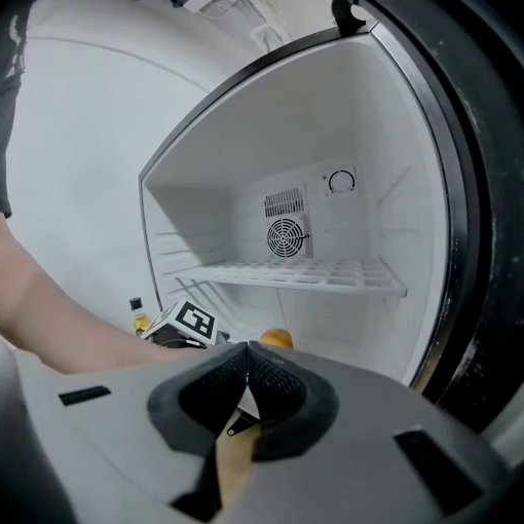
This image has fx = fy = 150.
Need depth of the fan grille near column 284, row 238 from the camera. 29.9 cm
The fan grille near column 284, row 238 — how wide is it in reality? 7.7 cm
